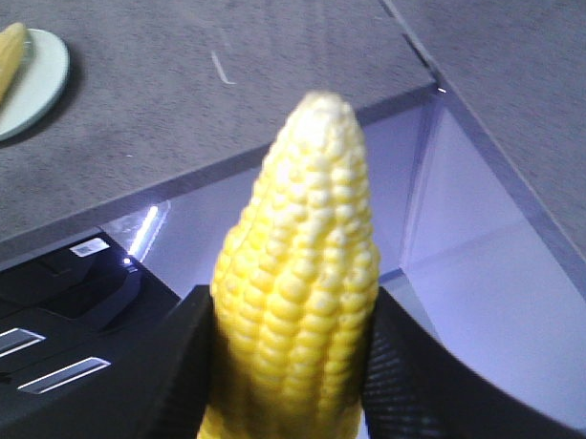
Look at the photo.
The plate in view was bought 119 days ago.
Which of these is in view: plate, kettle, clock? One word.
Plate

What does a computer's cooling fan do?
It moves air to carry heat away from the computer's parts.

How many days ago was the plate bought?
119 days ago

Can you tell how far the surface at 284,178 is from the camera? Roughly is fine.
Approximately 9 cm.

what depth is the surface at 105,235 at
Roughly is fine.
Approximately 53 cm.

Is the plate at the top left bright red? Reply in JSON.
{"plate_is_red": false, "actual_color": "white"}

is the camera less than 120 cm away from the surface at 277,62
Yes.

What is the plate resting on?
The plate is on the grey speckled countertop.

